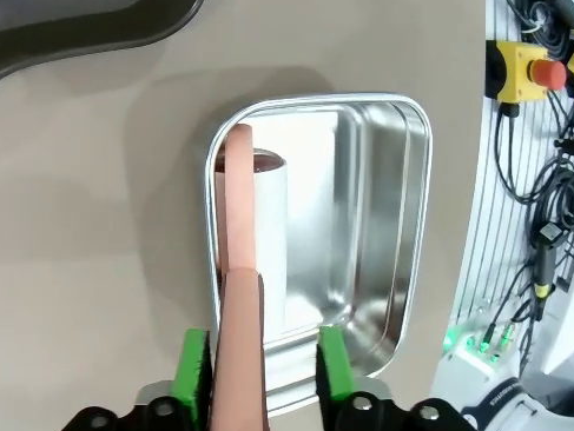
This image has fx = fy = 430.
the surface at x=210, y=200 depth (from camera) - 0.18 m.
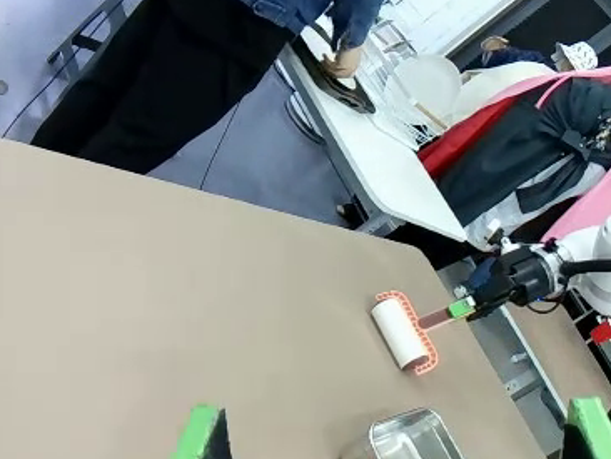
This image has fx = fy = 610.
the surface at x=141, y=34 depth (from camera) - 1.27 m.
